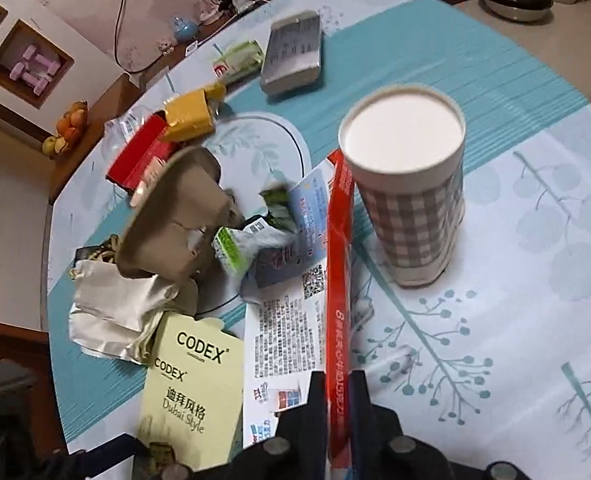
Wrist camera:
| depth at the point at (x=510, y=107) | 0.193 meters |
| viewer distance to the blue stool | No blue stool in view |
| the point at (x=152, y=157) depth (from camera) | 0.319 meters |
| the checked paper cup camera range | 0.119 meters |
